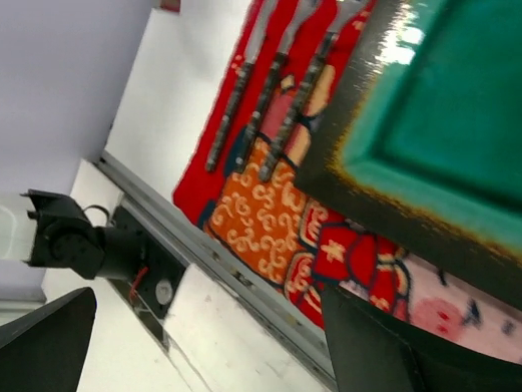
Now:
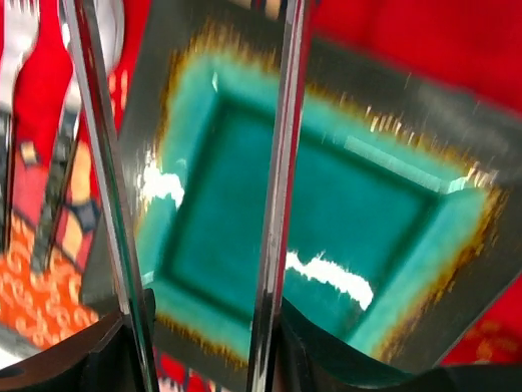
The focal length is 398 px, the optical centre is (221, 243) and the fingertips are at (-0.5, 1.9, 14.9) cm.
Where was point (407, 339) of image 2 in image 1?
out of view
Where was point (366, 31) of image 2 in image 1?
out of view
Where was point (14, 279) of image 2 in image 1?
[240, 193]
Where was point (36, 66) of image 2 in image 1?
[311, 22]
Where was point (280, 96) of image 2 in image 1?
out of view
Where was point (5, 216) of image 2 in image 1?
[252, 138]
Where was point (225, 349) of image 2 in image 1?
[426, 211]
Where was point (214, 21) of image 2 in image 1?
out of view
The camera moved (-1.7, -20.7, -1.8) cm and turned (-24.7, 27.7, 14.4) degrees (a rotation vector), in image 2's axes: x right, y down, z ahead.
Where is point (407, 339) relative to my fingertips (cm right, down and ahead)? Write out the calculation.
In image 1: out of view, so can't triangulate
Estimated depth ≈ 20.9 cm
Right of the camera = (x − centre x) × depth ÷ focal length = (407 − 221) × 20.9 ÷ 398 = 9.8 cm
Down from the camera = (y − centre y) × depth ÷ focal length = (339 − 243) × 20.9 ÷ 398 = 5.0 cm
From the fingertips = (right, down, depth) − fingertips = (9.8, 5.0, 20.9) − (-0.5, 1.9, 14.9) = (10.3, 3.1, 6.0) cm
Between the fingers? no
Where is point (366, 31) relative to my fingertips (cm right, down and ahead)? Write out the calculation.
In image 1: out of view, so can't triangulate
Estimated depth ≈ 17.2 cm
Right of the camera ≈ 6.4 cm
Down from the camera ≈ -9.3 cm
From the fingertips = (right, down, depth) − fingertips = (6.4, -9.3, 17.2) − (-0.5, 1.9, 14.9) = (6.9, -11.2, 2.3) cm
Between the fingers? no
